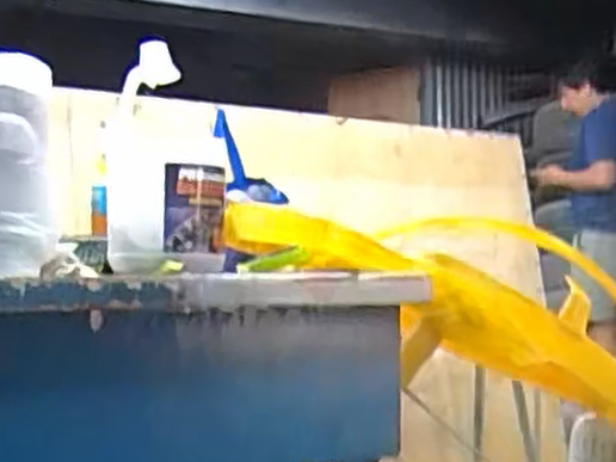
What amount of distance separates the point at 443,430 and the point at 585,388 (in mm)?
1167

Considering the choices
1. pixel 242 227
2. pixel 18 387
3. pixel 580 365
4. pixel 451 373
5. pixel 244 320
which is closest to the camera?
pixel 18 387

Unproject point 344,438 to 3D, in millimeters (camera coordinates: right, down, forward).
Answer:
(42, 242, 1032)

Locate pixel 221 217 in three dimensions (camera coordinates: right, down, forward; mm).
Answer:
(-112, -17, 1152)

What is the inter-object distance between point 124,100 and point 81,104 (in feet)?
0.362

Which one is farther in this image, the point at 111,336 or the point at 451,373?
the point at 451,373

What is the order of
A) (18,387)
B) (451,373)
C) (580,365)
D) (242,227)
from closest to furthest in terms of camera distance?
(18,387) → (242,227) → (580,365) → (451,373)

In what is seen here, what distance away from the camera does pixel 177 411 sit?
3.096ft

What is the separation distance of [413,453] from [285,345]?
166.0cm

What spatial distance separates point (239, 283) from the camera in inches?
37.82

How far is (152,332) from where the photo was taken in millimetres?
936

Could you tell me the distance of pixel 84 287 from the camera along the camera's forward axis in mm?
882

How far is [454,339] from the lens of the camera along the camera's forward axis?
1314mm

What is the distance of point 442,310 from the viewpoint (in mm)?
1244

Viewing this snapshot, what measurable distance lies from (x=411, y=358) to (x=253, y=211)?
0.334 m

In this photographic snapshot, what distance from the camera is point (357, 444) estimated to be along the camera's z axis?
1042mm

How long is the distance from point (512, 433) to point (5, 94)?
1.885m

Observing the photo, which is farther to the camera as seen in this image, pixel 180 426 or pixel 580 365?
pixel 580 365

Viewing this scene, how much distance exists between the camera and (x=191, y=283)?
942 millimetres

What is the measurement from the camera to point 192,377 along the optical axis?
95.8cm

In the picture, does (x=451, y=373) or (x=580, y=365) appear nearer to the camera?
(x=580, y=365)

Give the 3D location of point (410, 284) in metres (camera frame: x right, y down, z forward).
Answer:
(0.126, 0.066, 1.091)

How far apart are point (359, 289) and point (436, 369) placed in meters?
1.582
